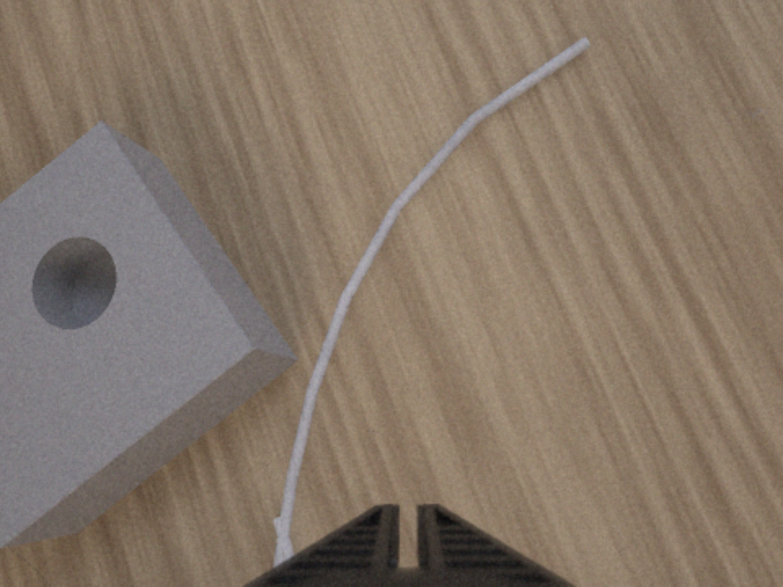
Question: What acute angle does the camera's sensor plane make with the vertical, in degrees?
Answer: 73

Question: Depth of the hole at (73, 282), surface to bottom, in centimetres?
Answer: 2.2

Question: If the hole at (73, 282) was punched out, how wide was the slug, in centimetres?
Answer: 3.2

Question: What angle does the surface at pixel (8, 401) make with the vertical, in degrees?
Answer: 90

